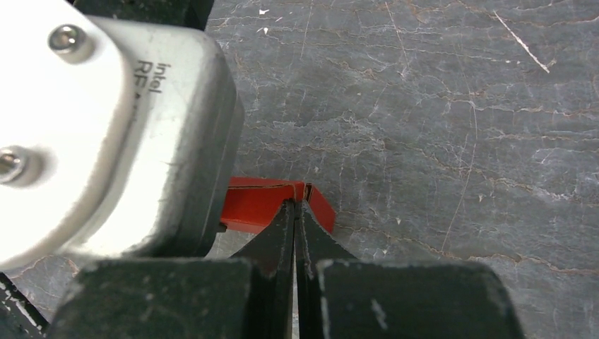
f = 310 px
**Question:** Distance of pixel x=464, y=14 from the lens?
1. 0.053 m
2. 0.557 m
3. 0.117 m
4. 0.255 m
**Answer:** 4. 0.255 m

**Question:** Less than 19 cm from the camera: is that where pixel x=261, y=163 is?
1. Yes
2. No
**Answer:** 2. No

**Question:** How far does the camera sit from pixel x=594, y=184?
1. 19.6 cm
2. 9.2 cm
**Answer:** 1. 19.6 cm

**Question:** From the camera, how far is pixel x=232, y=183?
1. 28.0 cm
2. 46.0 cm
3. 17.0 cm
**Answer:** 3. 17.0 cm

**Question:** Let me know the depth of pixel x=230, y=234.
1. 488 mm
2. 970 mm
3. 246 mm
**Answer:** 3. 246 mm

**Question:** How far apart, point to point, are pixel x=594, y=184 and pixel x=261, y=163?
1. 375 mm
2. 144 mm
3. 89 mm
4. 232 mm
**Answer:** 4. 232 mm

